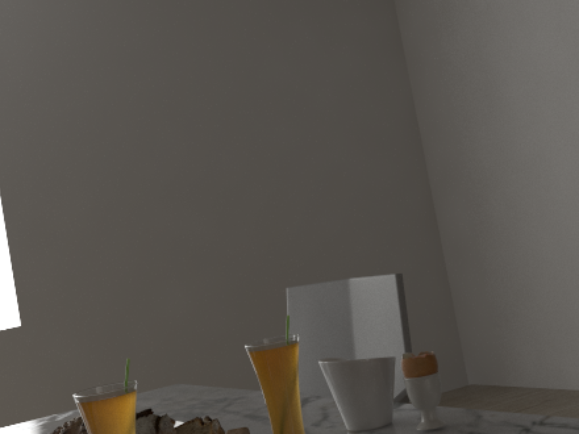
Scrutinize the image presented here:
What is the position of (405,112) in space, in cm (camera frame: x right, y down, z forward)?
(55, -49, 549)

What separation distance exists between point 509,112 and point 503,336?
101 centimetres

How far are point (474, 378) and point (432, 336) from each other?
0.91ft

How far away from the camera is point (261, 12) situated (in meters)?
5.18

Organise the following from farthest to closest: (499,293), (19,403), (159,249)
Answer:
1. (499,293)
2. (159,249)
3. (19,403)

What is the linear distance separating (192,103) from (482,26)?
1291 millimetres

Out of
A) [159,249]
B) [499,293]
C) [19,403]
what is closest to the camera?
[19,403]

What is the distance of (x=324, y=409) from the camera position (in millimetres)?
1919

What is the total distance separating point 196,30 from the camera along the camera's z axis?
502 cm

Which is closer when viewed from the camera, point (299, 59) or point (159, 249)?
point (159, 249)

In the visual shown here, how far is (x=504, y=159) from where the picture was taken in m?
5.00

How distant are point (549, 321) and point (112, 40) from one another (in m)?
2.17

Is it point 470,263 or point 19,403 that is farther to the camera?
point 470,263

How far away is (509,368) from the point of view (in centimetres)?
522

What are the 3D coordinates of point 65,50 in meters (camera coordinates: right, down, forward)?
(-0.92, -0.68, 4.74)

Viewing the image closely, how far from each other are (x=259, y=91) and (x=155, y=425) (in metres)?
3.81

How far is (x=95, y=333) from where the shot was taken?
470cm

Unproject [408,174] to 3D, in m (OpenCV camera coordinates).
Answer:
(0.56, -0.20, 5.46)

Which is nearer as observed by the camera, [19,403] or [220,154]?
[19,403]

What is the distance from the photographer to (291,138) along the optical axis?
17.0 feet

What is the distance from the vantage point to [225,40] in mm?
5081

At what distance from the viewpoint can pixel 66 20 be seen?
15.6ft

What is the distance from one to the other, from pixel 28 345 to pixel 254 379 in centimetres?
98
